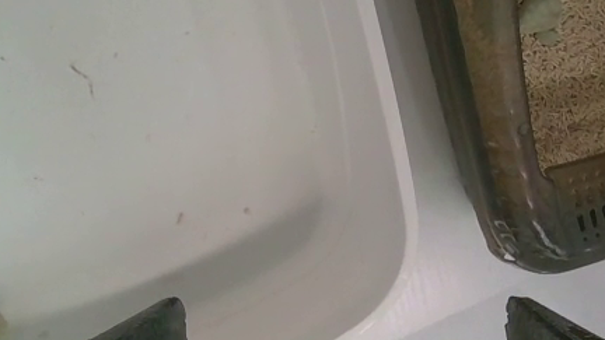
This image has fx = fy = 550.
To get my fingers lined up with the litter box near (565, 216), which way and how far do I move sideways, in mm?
Approximately 131 mm right.
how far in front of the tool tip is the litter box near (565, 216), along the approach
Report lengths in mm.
That'd be 142 mm.
